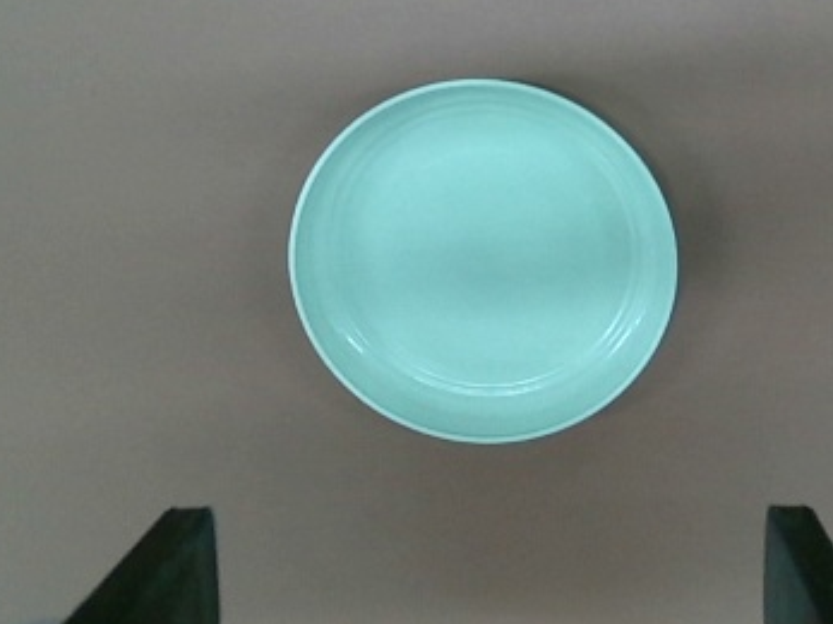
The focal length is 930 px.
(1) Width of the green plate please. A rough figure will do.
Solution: 195 millimeters.
